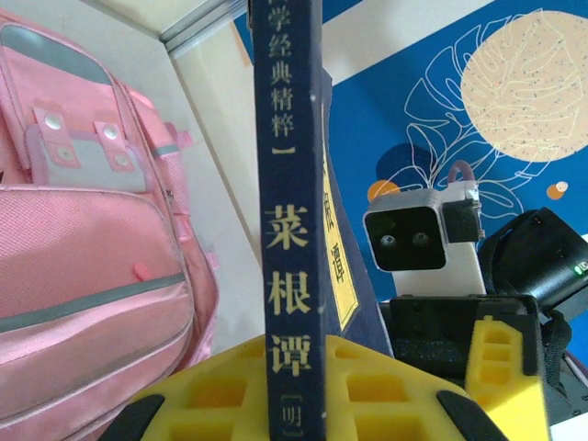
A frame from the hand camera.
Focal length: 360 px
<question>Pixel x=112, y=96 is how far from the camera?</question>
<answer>Its depth is about 15.9 inches.</answer>
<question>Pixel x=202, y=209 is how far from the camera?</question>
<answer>Its depth is about 23.1 inches.</answer>
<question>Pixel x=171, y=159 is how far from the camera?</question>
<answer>Its depth is about 18.1 inches.</answer>
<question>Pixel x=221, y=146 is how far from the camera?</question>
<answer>Its depth is about 29.4 inches.</answer>
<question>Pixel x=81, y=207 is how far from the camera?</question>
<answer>Its depth is about 11.7 inches.</answer>
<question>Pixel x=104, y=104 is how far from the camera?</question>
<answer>Its depth is about 15.2 inches.</answer>
